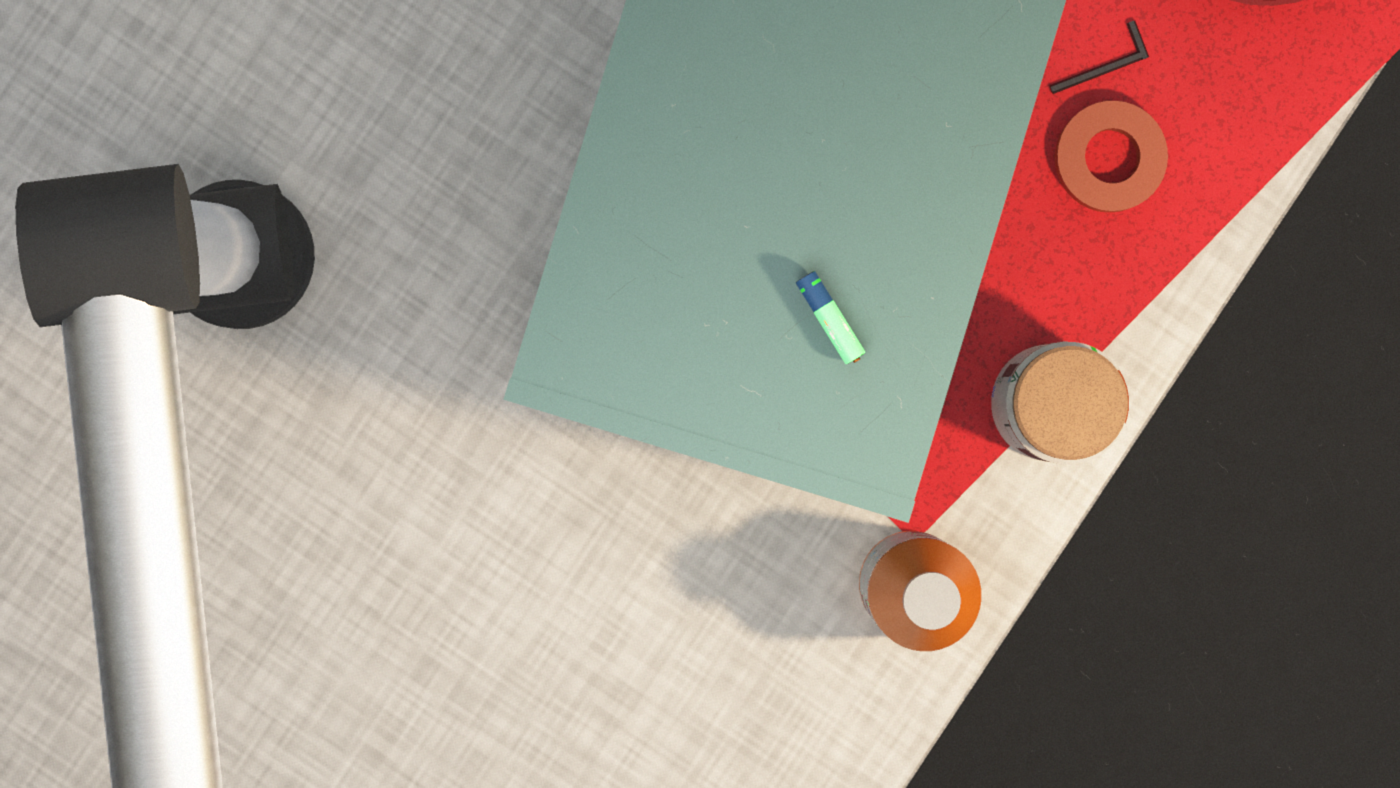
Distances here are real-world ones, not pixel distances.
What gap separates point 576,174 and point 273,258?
1.295 ft

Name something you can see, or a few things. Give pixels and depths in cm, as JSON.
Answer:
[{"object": "hex key", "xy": [1109, 65], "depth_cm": 218.2}]

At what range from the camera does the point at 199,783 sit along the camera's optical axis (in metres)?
1.70

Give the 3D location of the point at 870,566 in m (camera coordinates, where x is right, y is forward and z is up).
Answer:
(0.095, 2.103, -0.096)

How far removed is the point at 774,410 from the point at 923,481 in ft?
1.59

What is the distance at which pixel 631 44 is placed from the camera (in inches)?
67.46

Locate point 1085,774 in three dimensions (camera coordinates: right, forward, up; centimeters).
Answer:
(31.5, 307.1, -31.1)

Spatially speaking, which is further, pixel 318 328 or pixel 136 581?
pixel 318 328

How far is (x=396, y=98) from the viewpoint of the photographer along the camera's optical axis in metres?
2.19

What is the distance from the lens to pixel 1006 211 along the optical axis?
7.175 feet

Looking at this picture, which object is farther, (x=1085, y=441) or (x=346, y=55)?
(x=346, y=55)

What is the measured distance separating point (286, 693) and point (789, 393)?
57.9 centimetres

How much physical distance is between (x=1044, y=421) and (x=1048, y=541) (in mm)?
154

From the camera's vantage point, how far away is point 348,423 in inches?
86.15

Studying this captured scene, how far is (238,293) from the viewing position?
207.7 centimetres

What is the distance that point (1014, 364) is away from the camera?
2.11m

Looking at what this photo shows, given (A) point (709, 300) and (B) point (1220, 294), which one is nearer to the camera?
(A) point (709, 300)

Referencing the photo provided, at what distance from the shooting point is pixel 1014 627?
10.076 feet
